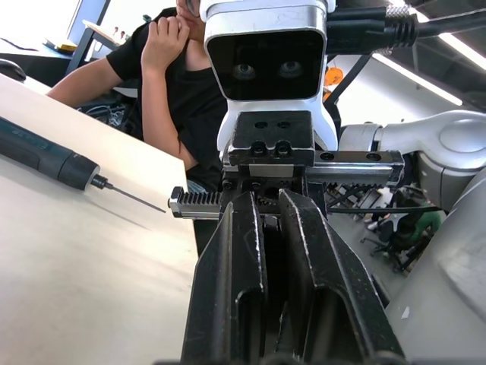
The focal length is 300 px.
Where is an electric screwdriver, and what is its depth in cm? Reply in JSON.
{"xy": [45, 156], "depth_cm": 32.3}
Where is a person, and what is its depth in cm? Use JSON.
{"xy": [163, 84], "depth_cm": 79.7}
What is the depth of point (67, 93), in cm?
82.4
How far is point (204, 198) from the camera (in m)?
0.150
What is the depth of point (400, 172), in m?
0.125
